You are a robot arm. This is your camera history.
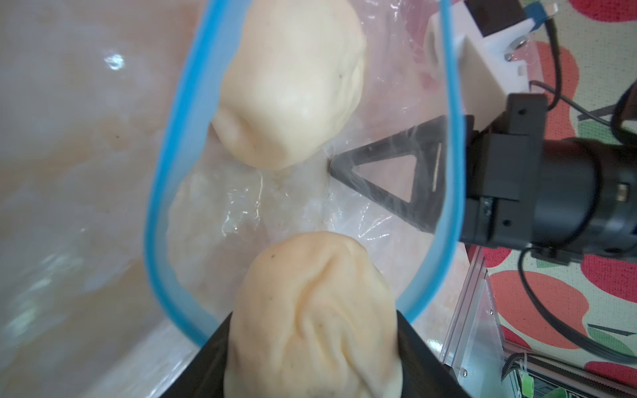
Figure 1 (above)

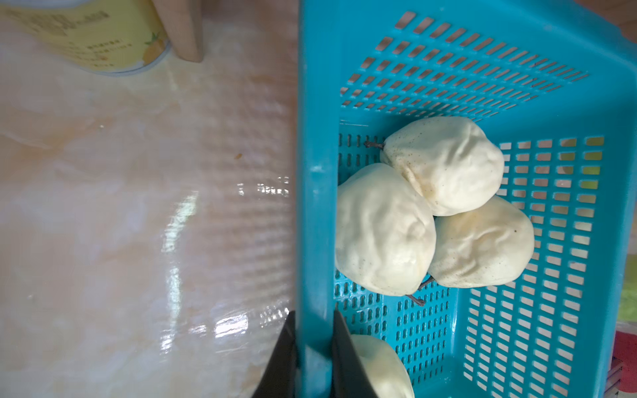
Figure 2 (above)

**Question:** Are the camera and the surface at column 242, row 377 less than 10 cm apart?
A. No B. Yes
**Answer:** A. No

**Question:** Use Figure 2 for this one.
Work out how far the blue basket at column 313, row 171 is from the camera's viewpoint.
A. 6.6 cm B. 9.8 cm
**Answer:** A. 6.6 cm

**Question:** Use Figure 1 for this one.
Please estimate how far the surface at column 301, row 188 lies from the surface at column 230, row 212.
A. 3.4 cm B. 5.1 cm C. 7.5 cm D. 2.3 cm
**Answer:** B. 5.1 cm

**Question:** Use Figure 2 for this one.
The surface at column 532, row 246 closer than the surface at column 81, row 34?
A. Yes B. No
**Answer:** B. No

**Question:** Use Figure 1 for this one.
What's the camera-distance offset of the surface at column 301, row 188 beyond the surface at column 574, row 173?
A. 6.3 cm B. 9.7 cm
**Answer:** A. 6.3 cm

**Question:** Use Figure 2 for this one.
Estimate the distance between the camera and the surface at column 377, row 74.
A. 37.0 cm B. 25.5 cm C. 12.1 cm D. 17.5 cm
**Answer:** C. 12.1 cm

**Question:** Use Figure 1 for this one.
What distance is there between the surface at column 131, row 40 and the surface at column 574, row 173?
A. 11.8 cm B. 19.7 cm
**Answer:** B. 19.7 cm

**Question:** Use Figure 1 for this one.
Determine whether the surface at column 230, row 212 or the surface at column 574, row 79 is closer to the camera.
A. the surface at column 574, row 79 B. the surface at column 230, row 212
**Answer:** B. the surface at column 230, row 212

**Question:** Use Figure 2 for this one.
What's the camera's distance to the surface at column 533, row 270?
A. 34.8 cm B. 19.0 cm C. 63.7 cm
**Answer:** B. 19.0 cm

